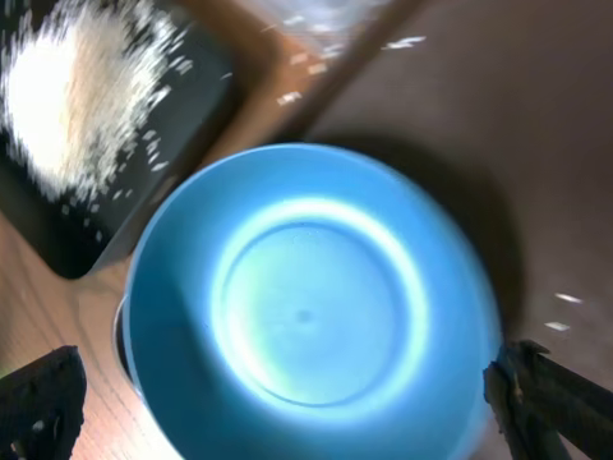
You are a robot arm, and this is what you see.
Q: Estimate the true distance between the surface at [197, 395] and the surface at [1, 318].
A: 20.3 cm.
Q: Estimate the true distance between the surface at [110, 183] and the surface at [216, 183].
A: 11.4 cm.
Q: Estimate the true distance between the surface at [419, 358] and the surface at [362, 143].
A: 13.2 cm.
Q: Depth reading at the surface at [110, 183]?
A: 30.0 cm.
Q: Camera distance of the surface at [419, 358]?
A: 24.7 cm.
